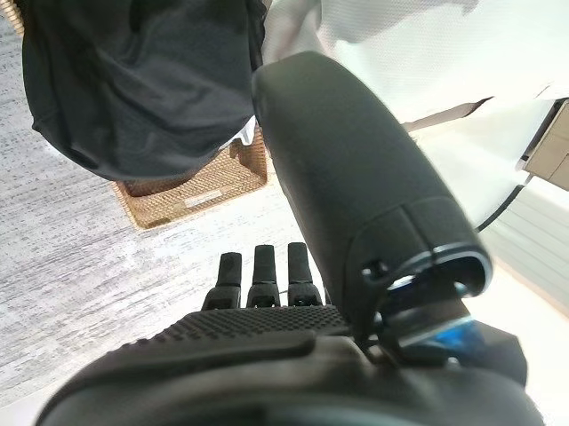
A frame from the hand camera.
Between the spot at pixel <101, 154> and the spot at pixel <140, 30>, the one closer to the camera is the spot at pixel <140, 30>.
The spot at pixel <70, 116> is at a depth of 39 cm.
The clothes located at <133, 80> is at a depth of 37 cm.
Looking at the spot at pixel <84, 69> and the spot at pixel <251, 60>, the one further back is the spot at pixel <251, 60>.
